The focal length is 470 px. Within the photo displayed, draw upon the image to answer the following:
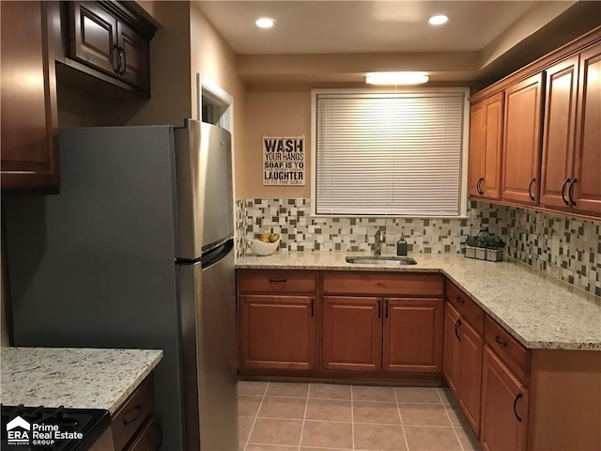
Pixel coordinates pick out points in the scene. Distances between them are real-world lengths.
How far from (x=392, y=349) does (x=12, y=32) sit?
9.66ft

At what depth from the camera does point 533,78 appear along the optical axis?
8.51 ft

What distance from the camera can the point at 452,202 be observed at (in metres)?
3.94

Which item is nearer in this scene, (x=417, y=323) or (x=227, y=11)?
(x=227, y=11)

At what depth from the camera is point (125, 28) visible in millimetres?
2260

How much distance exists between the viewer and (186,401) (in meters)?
1.87

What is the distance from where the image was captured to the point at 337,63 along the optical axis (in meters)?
3.53

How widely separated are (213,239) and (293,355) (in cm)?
179

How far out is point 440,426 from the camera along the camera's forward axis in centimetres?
293

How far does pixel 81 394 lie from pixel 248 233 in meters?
2.64

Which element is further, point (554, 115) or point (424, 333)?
point (424, 333)

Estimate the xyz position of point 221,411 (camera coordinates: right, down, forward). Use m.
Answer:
(-0.37, 0.85, 2.15)

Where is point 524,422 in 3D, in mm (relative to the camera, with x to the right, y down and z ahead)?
(926, 813, 1926)

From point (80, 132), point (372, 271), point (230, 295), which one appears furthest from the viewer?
point (372, 271)

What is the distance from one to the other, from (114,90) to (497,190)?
248 centimetres

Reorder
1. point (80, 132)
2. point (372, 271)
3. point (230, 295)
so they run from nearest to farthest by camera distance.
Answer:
point (80, 132) → point (230, 295) → point (372, 271)

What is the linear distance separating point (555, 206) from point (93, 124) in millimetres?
2472

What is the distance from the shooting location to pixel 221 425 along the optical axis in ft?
7.05

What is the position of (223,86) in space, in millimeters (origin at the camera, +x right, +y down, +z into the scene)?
(-527, -942, 3170)

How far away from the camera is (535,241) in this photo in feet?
10.8

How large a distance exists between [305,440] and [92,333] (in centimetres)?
153

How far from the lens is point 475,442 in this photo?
275 cm

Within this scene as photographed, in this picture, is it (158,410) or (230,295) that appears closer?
(158,410)
